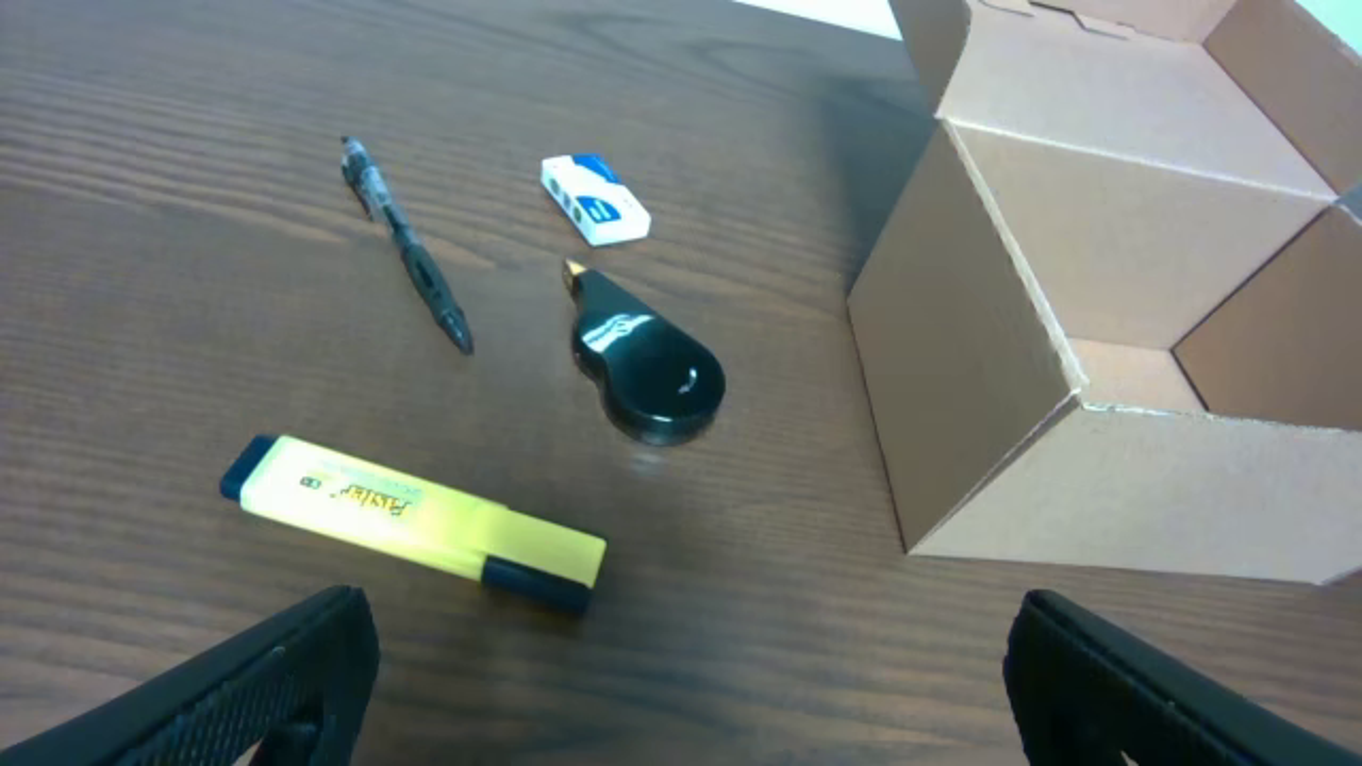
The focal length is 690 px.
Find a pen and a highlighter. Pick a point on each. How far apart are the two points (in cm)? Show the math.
Pen: pixel (362, 173), depth ≈ 30.7 cm
Highlighter: pixel (294, 481), depth ≈ 20.6 cm
Gap in the image plane ≈ 12.6 cm
Depth gap = 30.7 - 20.6 = 10.1 cm
Straight-line distance = sqrt(gap in the image plane^2 + depth gap^2) = sqrt(12.6^2 + 10.1^2) = 16.1 cm
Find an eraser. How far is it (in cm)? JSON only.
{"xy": [603, 209], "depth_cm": 31.5}
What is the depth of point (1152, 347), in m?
0.363
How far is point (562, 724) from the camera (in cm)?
19.4
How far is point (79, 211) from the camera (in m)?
0.268
